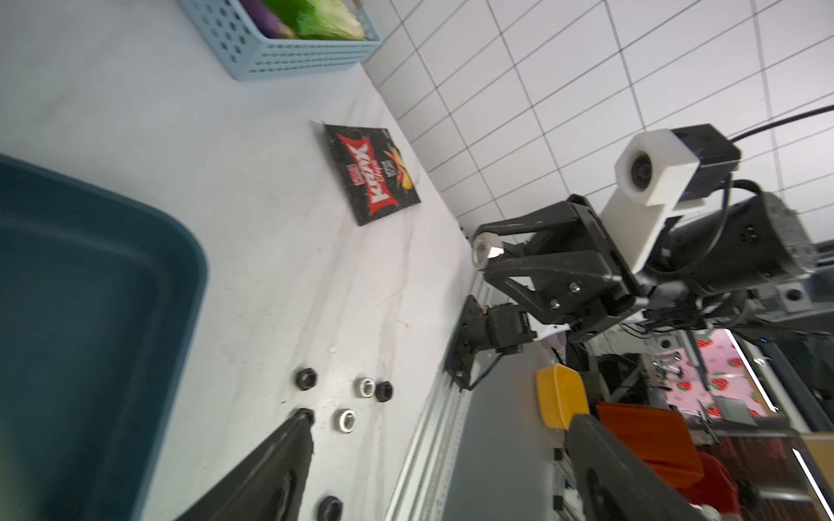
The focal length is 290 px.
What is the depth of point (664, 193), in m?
0.16
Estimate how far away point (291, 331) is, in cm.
34.7
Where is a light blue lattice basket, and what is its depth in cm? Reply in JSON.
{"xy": [256, 57], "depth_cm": 35.3}
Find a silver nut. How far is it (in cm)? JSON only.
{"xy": [488, 245], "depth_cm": 21.0}
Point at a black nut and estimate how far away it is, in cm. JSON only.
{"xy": [305, 377], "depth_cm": 34.4}
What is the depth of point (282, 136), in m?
0.41
